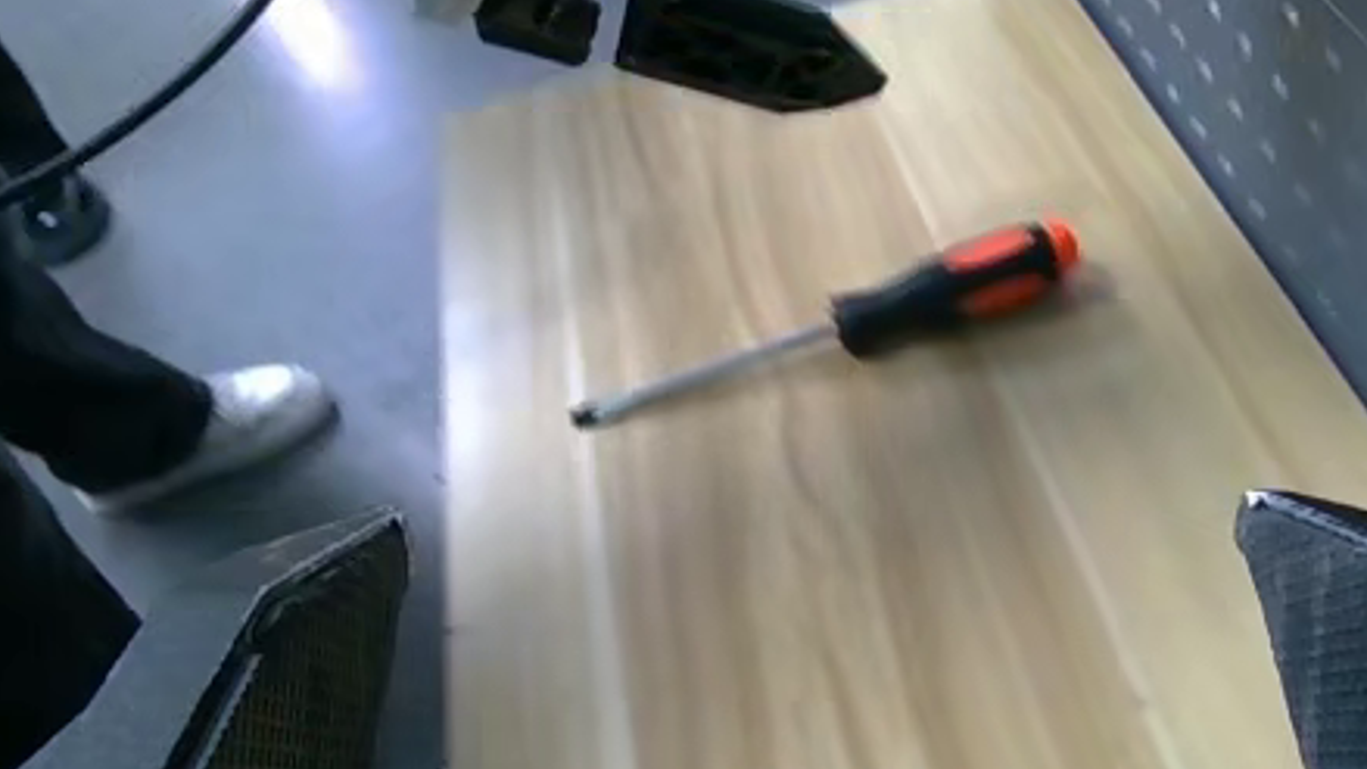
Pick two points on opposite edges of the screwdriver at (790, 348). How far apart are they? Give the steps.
Actual size: about 18.0 cm
Edges: (581, 425), (1076, 245)
Size in pixels = sqrt((1076 - 581)^2 + (425 - 245)^2) = 527 px
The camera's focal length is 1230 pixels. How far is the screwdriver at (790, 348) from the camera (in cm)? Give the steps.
Depth = focal length * actual size / size in pixels = 1230 * 18.0 / 527 = 42.0 cm
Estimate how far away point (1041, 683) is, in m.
0.332
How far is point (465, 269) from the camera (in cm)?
49.5
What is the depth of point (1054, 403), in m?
0.394
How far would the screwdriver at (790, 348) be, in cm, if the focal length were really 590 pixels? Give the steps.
Depth = focal length * actual size / size in pixels = 590 * 18.0 / 527 = 20.2 cm
